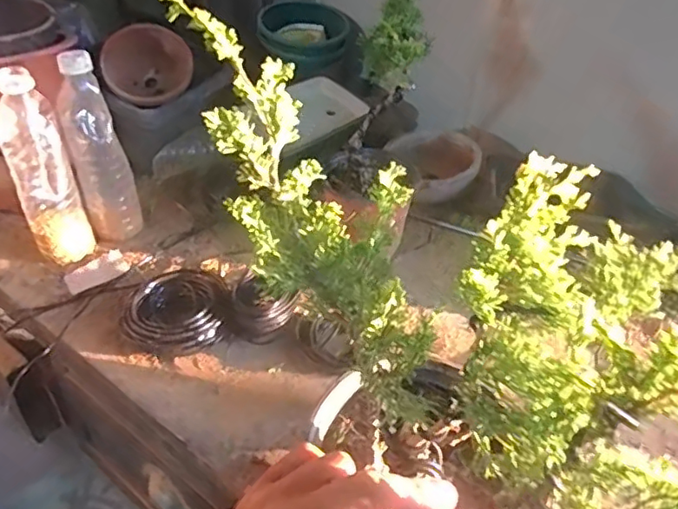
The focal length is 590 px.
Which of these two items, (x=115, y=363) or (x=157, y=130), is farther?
(x=157, y=130)

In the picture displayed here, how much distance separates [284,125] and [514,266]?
0.116 m

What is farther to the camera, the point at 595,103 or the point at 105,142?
the point at 595,103

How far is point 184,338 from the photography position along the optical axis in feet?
1.774

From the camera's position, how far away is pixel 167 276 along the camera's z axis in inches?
23.89

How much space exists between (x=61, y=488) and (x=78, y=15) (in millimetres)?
641

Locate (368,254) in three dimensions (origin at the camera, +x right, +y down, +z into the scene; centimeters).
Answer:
(1.3, 0.0, 25.8)

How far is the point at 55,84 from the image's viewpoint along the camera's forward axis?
59.4cm

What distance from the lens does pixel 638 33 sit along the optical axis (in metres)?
0.718

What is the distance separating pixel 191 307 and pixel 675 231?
1.947ft

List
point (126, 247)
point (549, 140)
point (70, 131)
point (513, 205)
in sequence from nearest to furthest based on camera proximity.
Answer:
point (513, 205) → point (70, 131) → point (126, 247) → point (549, 140)

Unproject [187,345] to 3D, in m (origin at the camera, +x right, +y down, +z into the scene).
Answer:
(-0.142, 0.085, 0.552)

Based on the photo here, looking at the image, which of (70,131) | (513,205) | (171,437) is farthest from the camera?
(70,131)

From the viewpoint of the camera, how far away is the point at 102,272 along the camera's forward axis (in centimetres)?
64.5

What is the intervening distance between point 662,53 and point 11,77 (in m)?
0.722

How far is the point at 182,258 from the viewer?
0.667 meters

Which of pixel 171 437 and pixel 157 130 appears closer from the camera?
pixel 171 437

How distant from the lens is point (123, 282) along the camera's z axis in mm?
629

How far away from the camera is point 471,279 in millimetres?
227

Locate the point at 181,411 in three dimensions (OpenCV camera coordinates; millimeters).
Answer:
(-135, 135, 506)

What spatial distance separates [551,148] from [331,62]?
1.144 ft

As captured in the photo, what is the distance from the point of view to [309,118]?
0.853m

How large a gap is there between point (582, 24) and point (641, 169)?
0.198 m
